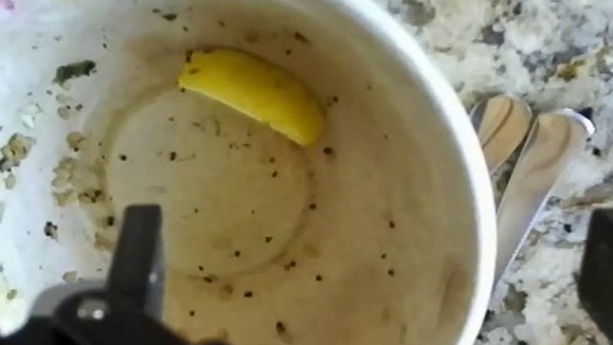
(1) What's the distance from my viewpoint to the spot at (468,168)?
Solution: 241 millimeters
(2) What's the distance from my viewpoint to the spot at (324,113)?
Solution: 295 millimeters
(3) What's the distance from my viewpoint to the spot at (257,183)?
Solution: 308 millimeters
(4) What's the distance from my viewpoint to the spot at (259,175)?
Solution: 306 millimeters
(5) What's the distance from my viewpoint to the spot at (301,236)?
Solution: 317 millimeters
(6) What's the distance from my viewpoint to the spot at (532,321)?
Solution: 322 millimeters
